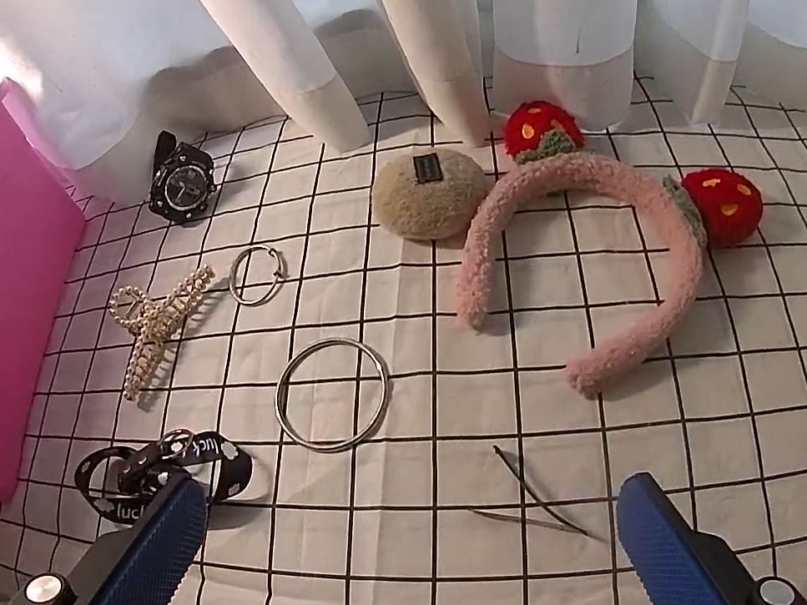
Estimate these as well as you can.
**An arrow drawn on the photo from the pink strawberry headband to the thin hair clip located at (535, 498) points which way horizontally, left or right?
1) right
2) left**
2

**Which side of the frame should the arm head for if it wants to touch the black watch: right or left?
1) right
2) left**
2

**Scanning the image column by column from left to right, which do you reach first, the pink strawberry headband or the beige fluffy clip located at (428, 194)?
1) the pink strawberry headband
2) the beige fluffy clip**
2

**To line the thin hair clip located at (535, 498) up vertically with the black watch in the picture, must the thin hair clip located at (535, 498) slide to the left?
1) yes
2) no**
1

**If a level laser beam moves downward across the image from its top, which of the black watch or the thin hair clip located at (535, 498) does it cross first?
1) the thin hair clip
2) the black watch**
2

**If the camera may only move in a straight line, which of the thin hair clip located at (535, 498) or the black watch is the shorter trip to bump?
1) the thin hair clip
2) the black watch**
1

